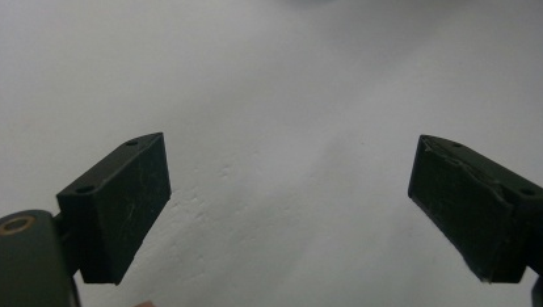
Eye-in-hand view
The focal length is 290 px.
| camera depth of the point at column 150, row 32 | 18.2 centimetres |
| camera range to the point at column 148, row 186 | 8.4 centimetres |
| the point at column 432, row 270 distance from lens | 12.6 centimetres |
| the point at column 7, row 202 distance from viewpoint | 13.1 centimetres |
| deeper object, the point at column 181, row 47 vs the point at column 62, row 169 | the point at column 181, row 47 |
